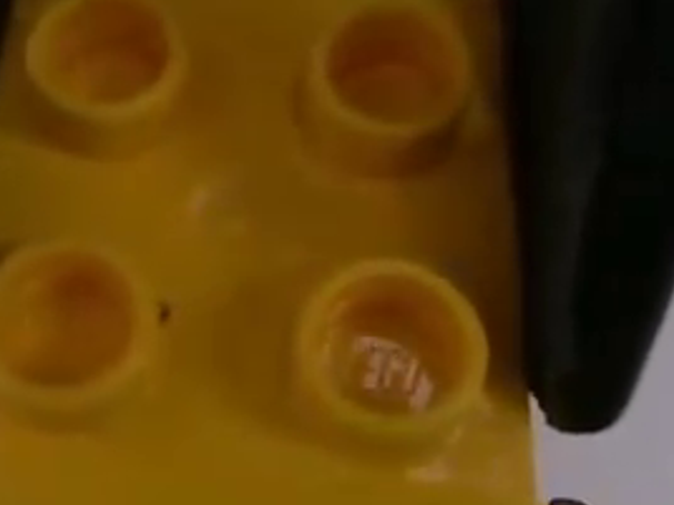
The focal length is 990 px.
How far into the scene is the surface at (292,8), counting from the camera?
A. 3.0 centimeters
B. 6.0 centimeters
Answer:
B
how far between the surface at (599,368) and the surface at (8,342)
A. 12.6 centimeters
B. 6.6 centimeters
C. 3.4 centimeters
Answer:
C
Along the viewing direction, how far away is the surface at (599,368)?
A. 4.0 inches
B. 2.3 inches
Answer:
B
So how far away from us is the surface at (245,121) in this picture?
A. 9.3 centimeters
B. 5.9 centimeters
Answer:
B
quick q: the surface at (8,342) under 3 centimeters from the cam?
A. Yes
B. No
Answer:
B
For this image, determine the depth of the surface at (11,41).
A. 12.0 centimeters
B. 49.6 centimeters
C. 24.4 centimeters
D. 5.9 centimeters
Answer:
D
